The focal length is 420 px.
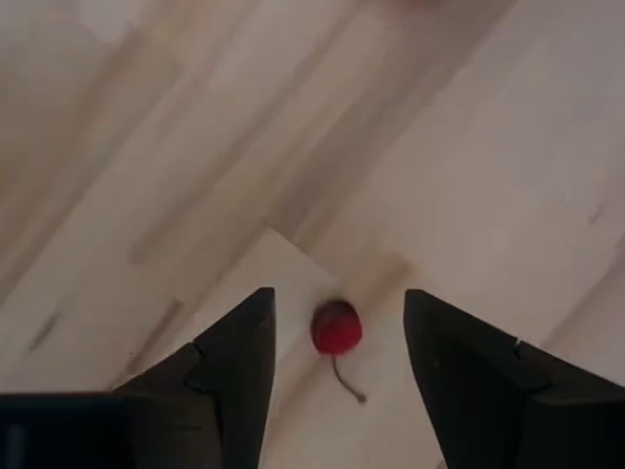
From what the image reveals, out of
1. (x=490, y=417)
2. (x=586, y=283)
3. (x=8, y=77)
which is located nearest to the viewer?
(x=490, y=417)

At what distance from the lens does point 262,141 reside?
18.0 centimetres

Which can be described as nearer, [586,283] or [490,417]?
[490,417]

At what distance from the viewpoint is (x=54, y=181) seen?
6.96 inches

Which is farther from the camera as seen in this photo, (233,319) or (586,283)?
(586,283)

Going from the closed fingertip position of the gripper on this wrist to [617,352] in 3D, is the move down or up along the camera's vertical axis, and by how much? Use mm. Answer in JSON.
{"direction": "down", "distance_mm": 35}

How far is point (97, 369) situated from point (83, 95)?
0.119m

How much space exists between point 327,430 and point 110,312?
0.112 meters

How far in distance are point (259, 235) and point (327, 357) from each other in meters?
0.063

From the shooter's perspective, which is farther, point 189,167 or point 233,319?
point 189,167

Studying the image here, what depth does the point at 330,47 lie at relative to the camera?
17.9cm

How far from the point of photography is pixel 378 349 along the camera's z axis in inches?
7.53

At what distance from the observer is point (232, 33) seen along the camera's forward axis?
17.6 cm

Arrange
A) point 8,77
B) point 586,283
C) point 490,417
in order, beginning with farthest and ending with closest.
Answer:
point 586,283 → point 8,77 → point 490,417

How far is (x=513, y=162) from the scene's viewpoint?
0.188 metres

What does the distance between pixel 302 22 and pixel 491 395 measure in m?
0.162

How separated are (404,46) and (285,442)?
0.184 metres

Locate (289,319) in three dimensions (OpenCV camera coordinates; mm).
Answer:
(-10, 38, 188)

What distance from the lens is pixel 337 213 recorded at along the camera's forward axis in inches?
7.28

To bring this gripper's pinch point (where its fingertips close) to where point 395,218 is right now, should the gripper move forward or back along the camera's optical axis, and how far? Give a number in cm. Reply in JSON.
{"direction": "forward", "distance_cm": 7.7}

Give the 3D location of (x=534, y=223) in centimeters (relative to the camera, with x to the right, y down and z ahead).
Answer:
(9.9, -0.5, 19.0)

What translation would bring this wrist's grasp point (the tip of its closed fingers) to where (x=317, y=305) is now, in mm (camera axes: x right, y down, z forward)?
(-6, 11, 78)

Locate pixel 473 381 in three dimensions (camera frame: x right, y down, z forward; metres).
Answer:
(0.028, 0.025, 0.073)

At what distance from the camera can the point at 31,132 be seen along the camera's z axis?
0.174 metres

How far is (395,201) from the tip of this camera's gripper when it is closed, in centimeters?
8.9

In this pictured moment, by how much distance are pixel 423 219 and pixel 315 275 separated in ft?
0.176

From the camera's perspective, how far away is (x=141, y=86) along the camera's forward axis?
0.576ft
